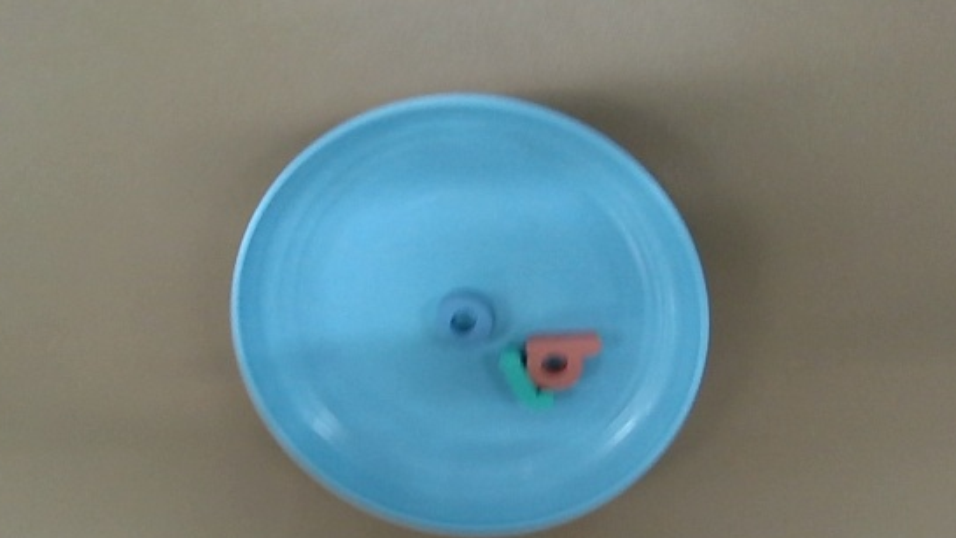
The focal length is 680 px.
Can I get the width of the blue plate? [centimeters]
19 cm
